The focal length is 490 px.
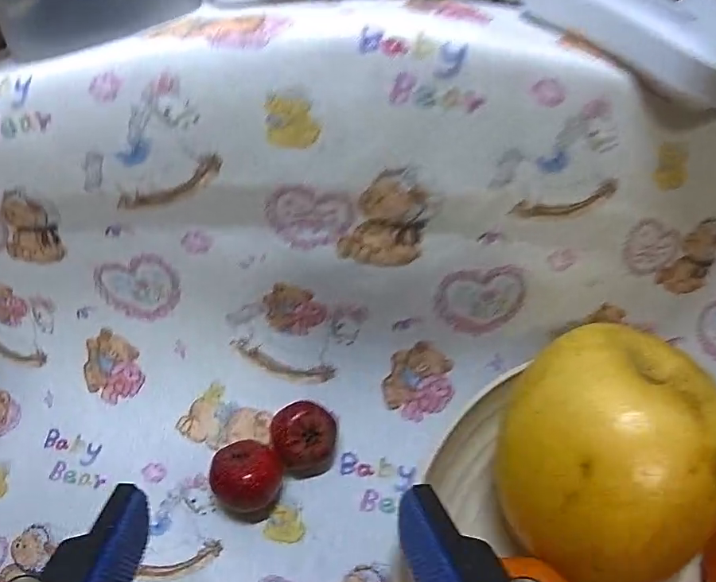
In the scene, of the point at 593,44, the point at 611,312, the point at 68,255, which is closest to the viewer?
the point at 593,44

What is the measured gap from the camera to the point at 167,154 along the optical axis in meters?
0.140

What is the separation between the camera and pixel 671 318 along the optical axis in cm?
18.8

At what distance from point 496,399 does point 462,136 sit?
0.330 ft

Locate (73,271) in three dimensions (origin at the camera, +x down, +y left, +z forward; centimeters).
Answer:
(-1.1, 11.1, 16.9)

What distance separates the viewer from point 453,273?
0.176 m

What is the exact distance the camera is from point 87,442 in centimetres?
18.0

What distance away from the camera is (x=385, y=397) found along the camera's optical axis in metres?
0.199

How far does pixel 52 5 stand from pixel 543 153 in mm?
164

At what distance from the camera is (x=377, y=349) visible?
195mm

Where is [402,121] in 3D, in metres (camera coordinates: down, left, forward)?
(-0.051, -0.014, 0.139)

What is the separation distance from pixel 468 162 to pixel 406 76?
1.31 inches

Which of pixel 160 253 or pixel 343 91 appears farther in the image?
pixel 160 253

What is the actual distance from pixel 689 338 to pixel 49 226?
278 millimetres

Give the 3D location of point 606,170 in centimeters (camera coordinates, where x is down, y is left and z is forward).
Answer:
(-4.3, -8.6, 14.8)

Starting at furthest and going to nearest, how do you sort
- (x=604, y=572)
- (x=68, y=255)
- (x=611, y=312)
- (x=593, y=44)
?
(x=611, y=312)
(x=68, y=255)
(x=593, y=44)
(x=604, y=572)

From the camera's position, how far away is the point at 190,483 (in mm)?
173

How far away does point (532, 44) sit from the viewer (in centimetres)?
13.2

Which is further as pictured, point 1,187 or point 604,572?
point 1,187

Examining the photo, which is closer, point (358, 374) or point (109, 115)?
point (109, 115)

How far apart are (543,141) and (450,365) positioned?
0.099 meters

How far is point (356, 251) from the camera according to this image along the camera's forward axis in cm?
16.8

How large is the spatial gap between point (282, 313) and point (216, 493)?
7.2cm
